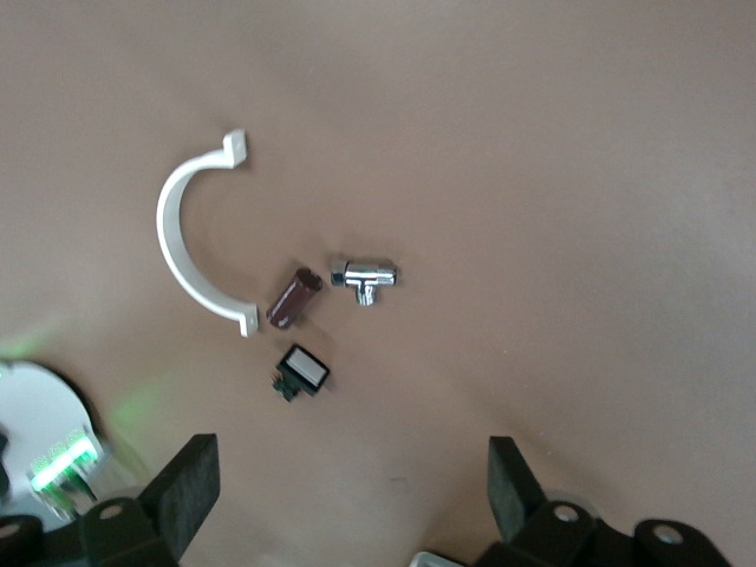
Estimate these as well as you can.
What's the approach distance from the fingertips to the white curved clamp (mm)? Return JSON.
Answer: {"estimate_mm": 245}
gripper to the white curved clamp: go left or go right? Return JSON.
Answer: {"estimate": "left"}
